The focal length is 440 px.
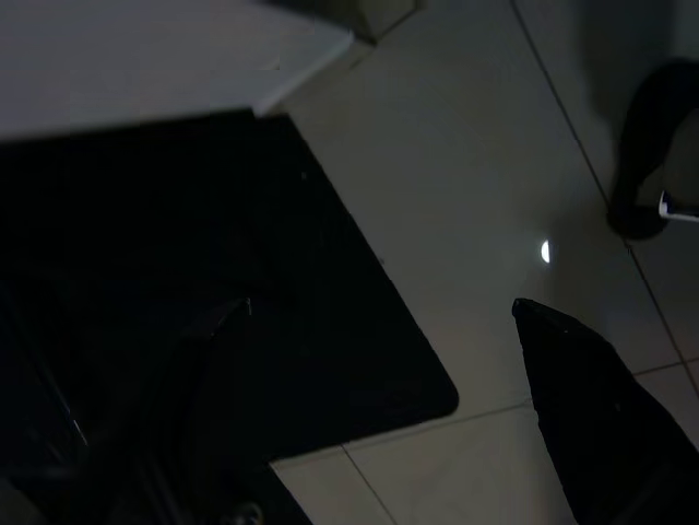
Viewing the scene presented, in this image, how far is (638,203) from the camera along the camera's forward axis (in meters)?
0.536

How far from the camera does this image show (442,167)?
1.913 ft

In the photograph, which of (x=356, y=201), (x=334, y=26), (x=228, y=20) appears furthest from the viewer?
(x=356, y=201)

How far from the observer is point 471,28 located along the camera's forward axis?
50.8cm

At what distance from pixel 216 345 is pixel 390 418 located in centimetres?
76.7

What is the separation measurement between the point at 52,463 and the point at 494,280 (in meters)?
0.555

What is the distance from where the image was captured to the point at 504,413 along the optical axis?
0.732m

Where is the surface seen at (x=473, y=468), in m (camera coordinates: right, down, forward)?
(0.230, 0.378, 0.812)

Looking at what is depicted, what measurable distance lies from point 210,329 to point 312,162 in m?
0.565

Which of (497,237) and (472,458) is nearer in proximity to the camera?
(497,237)

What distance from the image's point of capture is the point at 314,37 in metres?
0.398

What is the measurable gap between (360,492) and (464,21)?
0.854 meters

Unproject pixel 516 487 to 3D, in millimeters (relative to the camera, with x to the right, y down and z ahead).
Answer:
(310, 413, 811)

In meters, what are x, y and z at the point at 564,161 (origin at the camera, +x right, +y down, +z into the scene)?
(0.267, -0.129, 0.543)

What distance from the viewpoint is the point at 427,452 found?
81.6 centimetres

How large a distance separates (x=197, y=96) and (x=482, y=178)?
14.65 inches

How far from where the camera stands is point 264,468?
0.927 metres

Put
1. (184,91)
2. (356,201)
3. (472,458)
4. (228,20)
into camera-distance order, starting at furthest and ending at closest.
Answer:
(472,458), (356,201), (184,91), (228,20)

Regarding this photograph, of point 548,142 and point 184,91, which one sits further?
point 548,142

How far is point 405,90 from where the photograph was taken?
0.554 m

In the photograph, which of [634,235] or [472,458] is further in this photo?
[472,458]

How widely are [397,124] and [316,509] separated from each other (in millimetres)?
818

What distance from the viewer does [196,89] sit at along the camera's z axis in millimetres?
338
